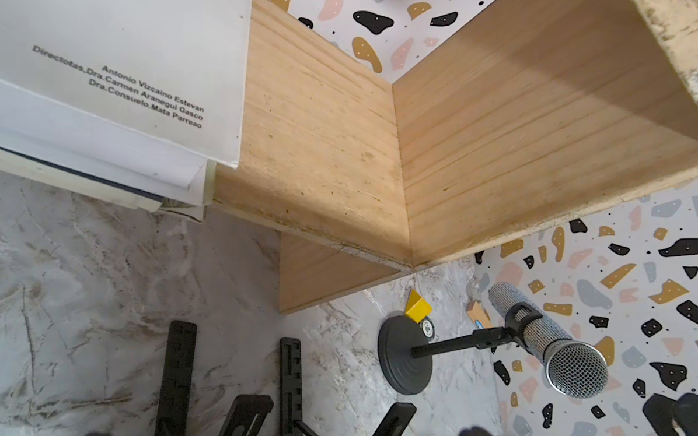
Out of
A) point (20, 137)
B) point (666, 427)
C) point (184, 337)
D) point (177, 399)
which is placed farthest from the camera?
point (184, 337)

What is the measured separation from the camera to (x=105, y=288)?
0.359m

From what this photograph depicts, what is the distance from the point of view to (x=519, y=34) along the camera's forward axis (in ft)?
1.089

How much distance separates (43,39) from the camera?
0.126 m

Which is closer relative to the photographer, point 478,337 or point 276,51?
point 276,51

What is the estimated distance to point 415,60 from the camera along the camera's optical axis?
53.5 cm

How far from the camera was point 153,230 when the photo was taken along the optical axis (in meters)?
0.412

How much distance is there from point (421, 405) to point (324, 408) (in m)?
0.191

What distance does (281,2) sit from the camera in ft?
1.482

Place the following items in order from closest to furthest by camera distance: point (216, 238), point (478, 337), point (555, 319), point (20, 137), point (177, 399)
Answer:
point (20, 137)
point (177, 399)
point (216, 238)
point (478, 337)
point (555, 319)

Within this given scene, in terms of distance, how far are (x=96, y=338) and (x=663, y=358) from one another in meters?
0.806

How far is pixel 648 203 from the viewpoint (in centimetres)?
74.7

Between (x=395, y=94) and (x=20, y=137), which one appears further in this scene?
(x=395, y=94)

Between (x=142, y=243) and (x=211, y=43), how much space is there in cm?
29.1

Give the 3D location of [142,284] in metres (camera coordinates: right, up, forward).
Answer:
(-0.219, -0.067, 0.386)

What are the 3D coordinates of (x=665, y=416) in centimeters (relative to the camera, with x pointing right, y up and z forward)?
(18.9, -11.4, 26.8)

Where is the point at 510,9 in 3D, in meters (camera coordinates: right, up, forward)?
(0.125, 0.156, 0.343)

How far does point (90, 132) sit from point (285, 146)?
167 mm

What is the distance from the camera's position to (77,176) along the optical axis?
16.1cm

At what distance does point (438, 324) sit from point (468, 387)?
0.113 metres

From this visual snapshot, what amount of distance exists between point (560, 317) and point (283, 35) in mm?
717

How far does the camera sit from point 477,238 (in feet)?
1.032

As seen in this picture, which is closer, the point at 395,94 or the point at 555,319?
the point at 395,94
